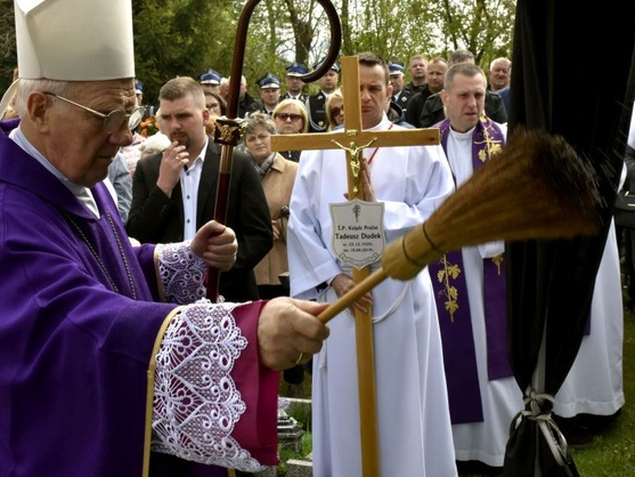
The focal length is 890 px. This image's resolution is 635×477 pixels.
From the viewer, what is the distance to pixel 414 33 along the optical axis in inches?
806

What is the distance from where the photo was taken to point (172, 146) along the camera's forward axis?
5.28m

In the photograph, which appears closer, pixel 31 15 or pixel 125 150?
pixel 31 15

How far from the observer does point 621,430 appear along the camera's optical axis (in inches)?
260

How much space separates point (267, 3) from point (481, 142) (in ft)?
63.8

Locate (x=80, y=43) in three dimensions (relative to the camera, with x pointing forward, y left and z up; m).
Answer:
(2.56, 0.69, 0.57)

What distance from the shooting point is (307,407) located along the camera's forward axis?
6.15m

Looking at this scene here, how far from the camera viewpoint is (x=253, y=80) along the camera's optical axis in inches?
1026

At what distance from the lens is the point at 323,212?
519 centimetres

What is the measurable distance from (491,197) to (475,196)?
0.04 meters

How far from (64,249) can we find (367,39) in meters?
18.9

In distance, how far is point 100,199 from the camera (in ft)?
9.85

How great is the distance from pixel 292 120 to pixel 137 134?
2.45 m

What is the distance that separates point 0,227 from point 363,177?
262 centimetres

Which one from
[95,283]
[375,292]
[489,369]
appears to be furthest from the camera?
[489,369]

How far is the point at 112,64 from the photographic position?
262 cm

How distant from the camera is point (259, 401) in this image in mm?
2096

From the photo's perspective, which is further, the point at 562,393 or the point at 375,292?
the point at 562,393

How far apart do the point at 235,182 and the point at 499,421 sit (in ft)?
7.71

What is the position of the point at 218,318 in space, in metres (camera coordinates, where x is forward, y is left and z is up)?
(2.16, 0.24, -0.19)

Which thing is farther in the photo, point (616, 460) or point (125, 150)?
point (125, 150)

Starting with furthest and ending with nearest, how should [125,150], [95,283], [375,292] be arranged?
[125,150]
[375,292]
[95,283]

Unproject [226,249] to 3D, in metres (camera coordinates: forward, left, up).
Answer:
(3.15, 0.32, -0.04)
